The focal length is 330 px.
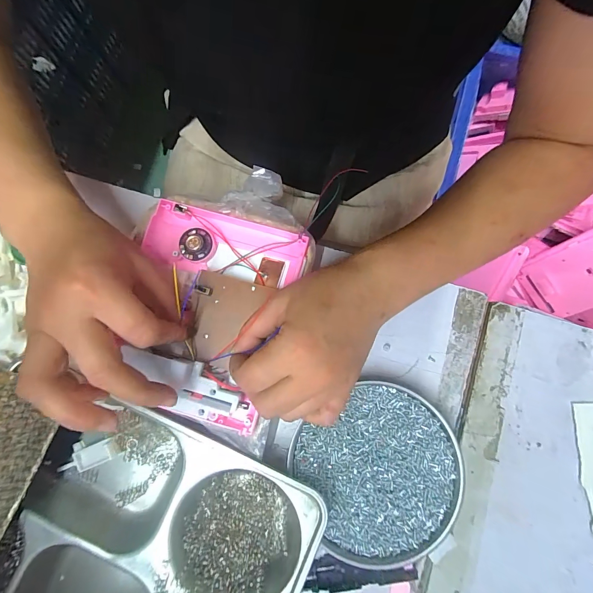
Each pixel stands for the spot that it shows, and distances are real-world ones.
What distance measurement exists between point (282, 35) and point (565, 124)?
30.8 cm

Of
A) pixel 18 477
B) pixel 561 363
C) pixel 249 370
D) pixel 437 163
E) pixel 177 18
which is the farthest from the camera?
pixel 437 163

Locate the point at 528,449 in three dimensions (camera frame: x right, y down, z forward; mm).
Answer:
(194, 128, 272)

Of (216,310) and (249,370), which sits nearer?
(249,370)

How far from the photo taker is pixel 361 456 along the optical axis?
27.2 centimetres

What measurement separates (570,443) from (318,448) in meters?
0.21

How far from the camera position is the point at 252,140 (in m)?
0.42

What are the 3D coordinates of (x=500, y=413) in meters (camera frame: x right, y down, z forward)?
(0.172, 0.099, 0.276)

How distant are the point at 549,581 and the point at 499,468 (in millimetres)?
91

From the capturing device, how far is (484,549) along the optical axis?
26.0 centimetres

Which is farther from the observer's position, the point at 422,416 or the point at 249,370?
the point at 422,416

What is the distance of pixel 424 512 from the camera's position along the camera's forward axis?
258 millimetres

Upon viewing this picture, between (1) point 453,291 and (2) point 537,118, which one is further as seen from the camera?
(1) point 453,291

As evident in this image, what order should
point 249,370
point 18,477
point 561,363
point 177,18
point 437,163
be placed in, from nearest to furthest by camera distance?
point 249,370, point 18,477, point 561,363, point 177,18, point 437,163

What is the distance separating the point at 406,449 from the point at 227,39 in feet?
1.51

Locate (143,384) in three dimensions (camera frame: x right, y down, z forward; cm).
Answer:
(-9.4, 5.4, 20.1)

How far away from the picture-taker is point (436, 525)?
25.4 cm

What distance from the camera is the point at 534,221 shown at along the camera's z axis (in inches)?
9.65

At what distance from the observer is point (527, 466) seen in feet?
0.88

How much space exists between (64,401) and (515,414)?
0.33 m

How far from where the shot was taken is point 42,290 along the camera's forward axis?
0.19 metres

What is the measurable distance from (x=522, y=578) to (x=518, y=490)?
0.07 m

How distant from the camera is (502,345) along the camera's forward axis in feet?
0.93
